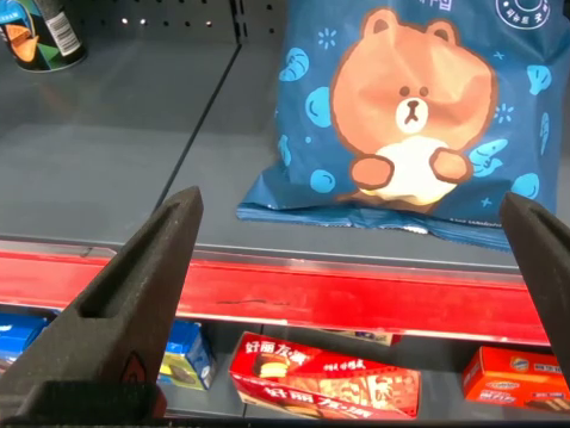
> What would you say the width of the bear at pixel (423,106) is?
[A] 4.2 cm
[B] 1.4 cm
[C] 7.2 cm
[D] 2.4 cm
[C]
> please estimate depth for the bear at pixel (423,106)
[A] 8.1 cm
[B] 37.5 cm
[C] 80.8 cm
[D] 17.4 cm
[D]
